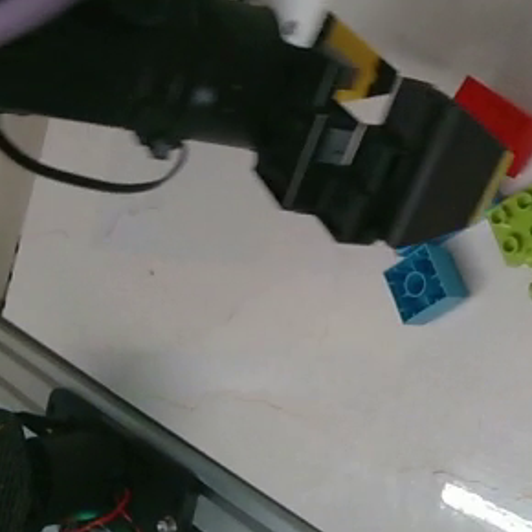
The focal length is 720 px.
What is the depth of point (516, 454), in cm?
35.2
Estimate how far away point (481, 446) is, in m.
0.364
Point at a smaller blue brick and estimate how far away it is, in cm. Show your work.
Position in the image: (426, 283)
Edge pixels: (395, 298), (456, 267)
Apparent span = √((456 − 395)² + (298 − 267)²) = 68 px
Real span ≈ 3.7 cm
Depth = focal length × real span ÷ apparent span = 720 × 3.7 ÷ 68 = 39.2 cm
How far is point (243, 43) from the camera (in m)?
0.255
